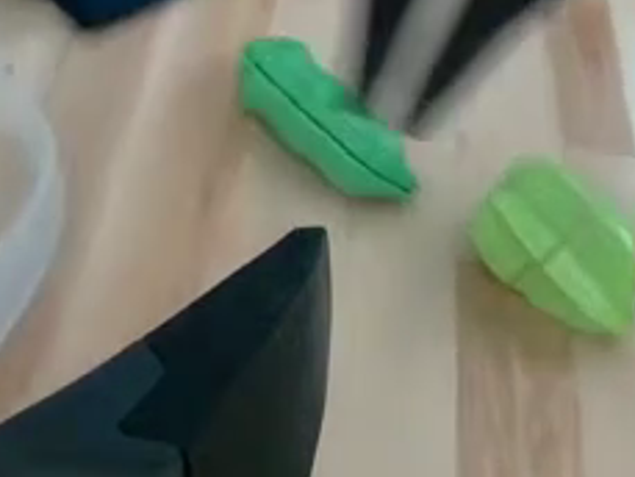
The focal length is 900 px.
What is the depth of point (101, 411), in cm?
6.2
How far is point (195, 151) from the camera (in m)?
0.347
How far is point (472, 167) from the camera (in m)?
0.382
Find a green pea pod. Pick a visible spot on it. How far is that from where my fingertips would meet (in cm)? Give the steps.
Where the fingertips would meet: pixel (480, 263), depth ≈ 11.0 cm
Green pea pod: pixel (306, 106), depth ≈ 34.5 cm
Forward = object depth - fingertip depth = 34.5 - 11.0 = 23.5 cm
Right of the fingertips ≈ -4.5 cm
Down from the fingertips ≈ -1.9 cm
Straight-line distance = √(forward² + right² + down²) = √(23.5² + (-4.5)² + (-1.9)²) = 24.0 cm
